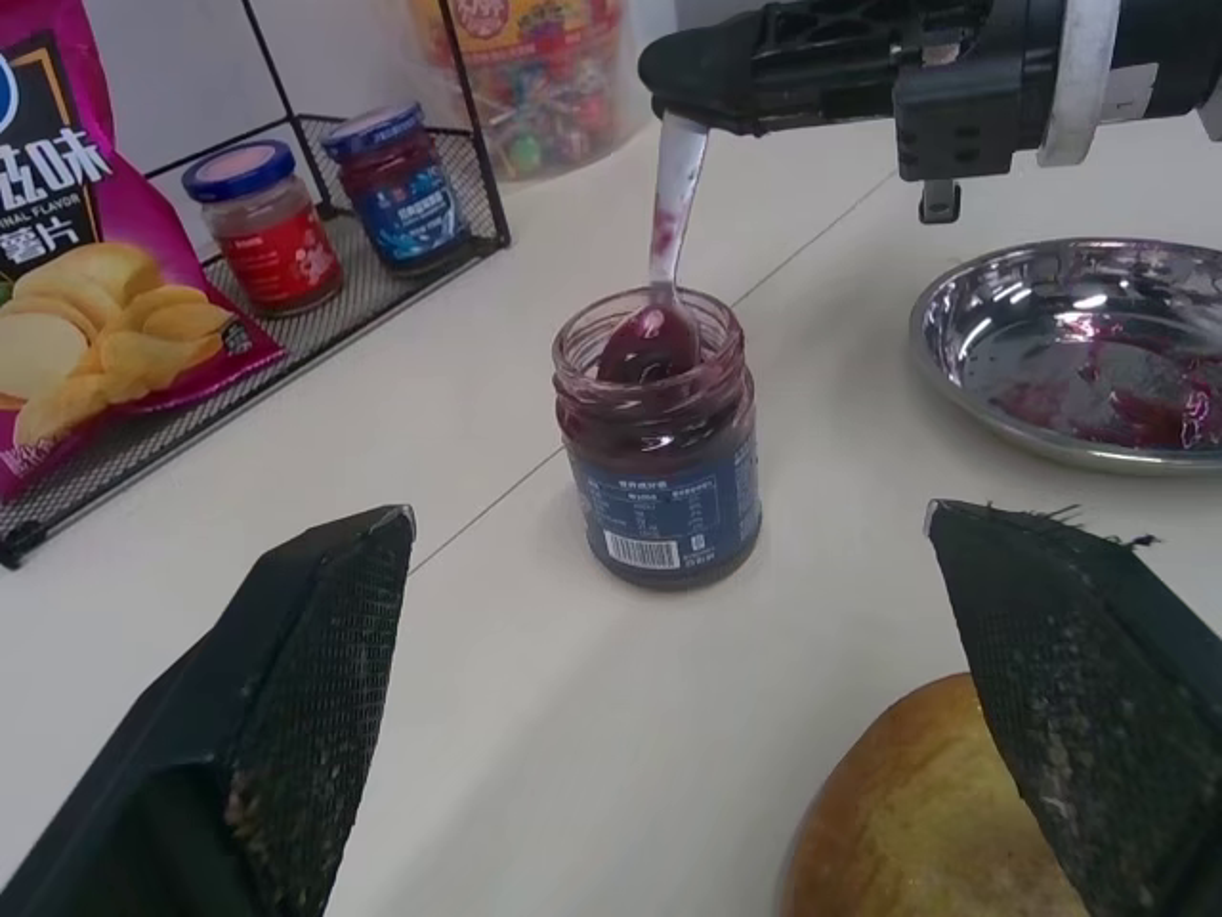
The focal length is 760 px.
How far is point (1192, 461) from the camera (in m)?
0.216
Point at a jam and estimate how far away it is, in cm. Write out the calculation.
Position in the image: (663, 447)
Endpoints: (565, 444), (754, 433)
Size in pixels = √((754 − 565)² + (444 − 433)²) = 189 px
Physical size ≈ 5.3 cm
Distance from the camera = focal length × physical size ÷ size in pixels = 760 × 5.3 ÷ 189 = 21.3 cm
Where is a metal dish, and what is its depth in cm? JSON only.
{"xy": [1079, 344], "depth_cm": 28.6}
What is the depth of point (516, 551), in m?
0.267
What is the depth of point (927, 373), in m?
0.268
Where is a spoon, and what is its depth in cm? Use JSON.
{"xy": [655, 342], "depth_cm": 20.6}
